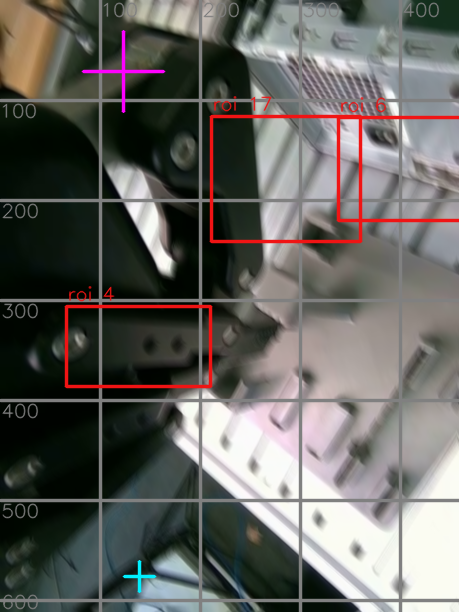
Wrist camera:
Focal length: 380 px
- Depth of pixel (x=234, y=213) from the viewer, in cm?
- It's about 9.8 cm away.
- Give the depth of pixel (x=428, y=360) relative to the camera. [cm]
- I'd estimate 28.5 cm.
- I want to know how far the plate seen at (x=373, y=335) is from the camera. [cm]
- 32.9 cm.
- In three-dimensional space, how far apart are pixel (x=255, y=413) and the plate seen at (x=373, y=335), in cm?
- Somewhere around 14.2 cm.
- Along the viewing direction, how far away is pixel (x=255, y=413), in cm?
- The depth is 38.6 cm.
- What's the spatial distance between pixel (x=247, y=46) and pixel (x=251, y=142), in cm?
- Roughly 17.2 cm in a straight line.
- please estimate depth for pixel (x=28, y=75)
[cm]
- I'd say 84.2 cm.
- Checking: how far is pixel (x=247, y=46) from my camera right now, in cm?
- Around 22.1 cm.
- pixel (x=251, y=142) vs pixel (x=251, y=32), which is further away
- Pixel (x=251, y=32) sits farther back.
